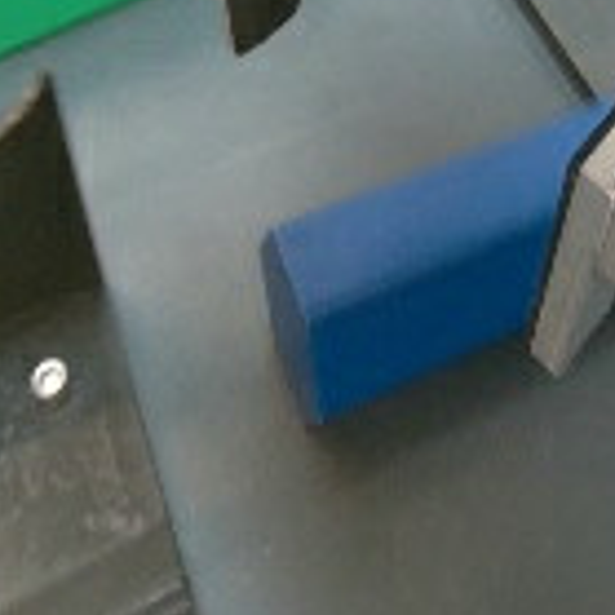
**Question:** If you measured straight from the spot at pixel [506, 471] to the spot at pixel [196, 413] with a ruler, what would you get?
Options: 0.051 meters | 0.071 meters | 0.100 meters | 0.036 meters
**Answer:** 0.100 meters

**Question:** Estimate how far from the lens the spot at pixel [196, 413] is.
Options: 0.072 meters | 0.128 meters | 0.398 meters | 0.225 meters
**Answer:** 0.225 meters

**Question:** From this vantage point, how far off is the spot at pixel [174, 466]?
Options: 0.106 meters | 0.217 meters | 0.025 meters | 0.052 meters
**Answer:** 0.217 meters

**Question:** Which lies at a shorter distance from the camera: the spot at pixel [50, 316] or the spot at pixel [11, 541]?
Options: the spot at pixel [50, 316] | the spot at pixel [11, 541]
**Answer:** the spot at pixel [11, 541]

